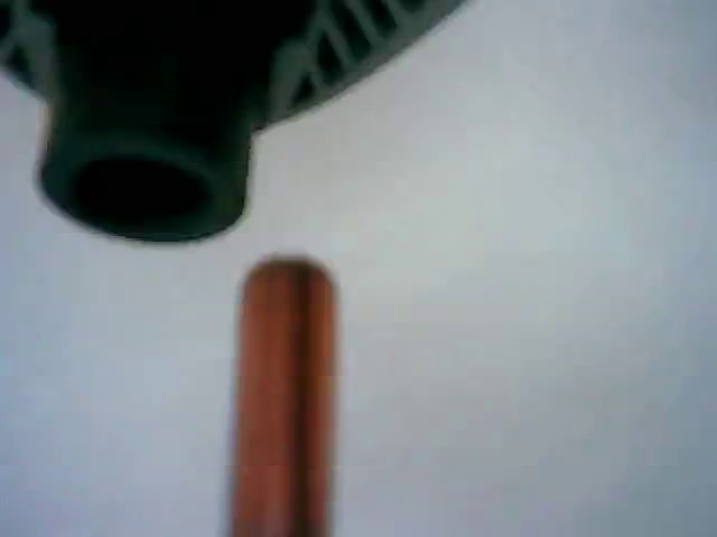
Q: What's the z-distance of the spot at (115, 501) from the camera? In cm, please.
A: 18.1 cm
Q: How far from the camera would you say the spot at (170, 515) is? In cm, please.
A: 18.0 cm
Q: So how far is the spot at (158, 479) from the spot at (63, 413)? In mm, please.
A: 47 mm
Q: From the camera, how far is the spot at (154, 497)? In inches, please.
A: 7.2 in
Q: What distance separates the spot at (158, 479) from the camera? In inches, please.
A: 7.3 in
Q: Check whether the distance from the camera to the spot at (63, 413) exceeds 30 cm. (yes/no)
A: No
